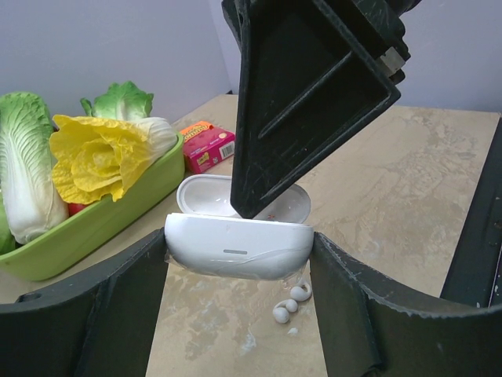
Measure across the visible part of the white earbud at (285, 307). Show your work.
True size: about 2.8 cm
Opposite edges: (276, 320), (292, 299)
Apparent size = sqrt((292 - 276)^2 + (320 - 299)^2) = 26 px
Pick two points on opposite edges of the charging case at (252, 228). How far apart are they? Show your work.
True size: about 6.5 cm
Opposite edges: (165, 220), (313, 234)
Apparent size = sqrt((313 - 165)^2 + (234 - 220)^2) = 149 px
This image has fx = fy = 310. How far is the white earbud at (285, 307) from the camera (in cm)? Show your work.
Distance = focal length * true size / apparent size = 310 * 2.8 / 26 = 33.4 cm
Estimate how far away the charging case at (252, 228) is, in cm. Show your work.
Distance = focal length * true size / apparent size = 310 * 6.5 / 149 = 13.5 cm
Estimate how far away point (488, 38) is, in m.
0.51
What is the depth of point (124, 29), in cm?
66.7
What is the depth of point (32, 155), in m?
0.45
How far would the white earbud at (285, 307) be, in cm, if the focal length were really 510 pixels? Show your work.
Distance = focal length * true size / apparent size = 510 * 2.8 / 26 = 54.9 cm
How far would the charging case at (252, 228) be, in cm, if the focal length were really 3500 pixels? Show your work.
Distance = focal length * true size / apparent size = 3500 * 6.5 / 149 = 152.7 cm
